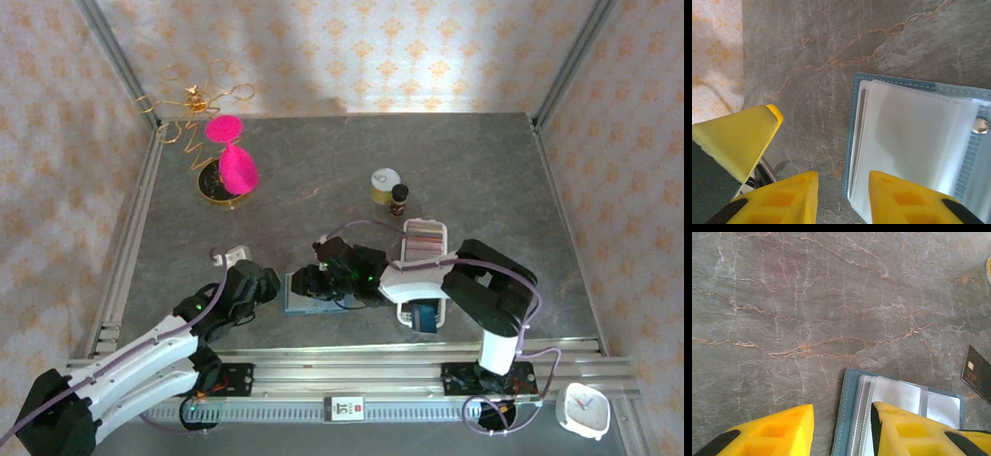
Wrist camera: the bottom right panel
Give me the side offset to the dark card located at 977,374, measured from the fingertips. right by 0.183 m
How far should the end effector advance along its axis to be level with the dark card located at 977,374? 0.137 m
